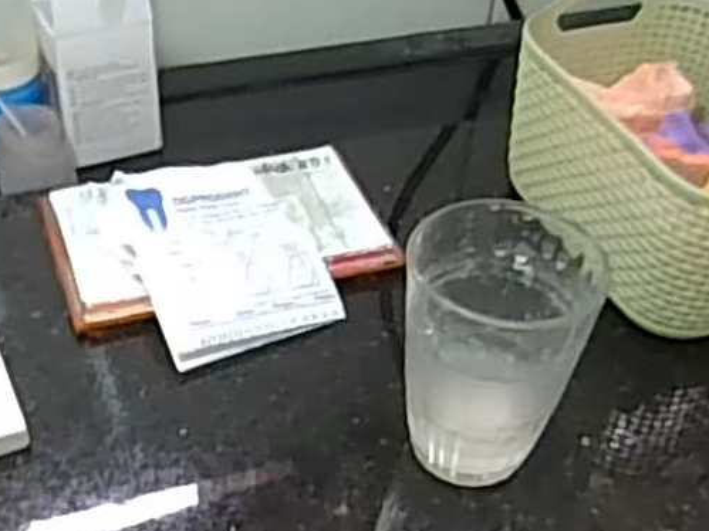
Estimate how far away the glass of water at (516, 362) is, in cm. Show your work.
Edges: (499, 199), (499, 485)
True size: about 10.7 cm
Size in pixels = 485 - 199 = 286 px
Focal length: about 1040 px
Depth = focal length * true size / size in pixels = 1040 * 10.7 / 286 = 38.9 cm
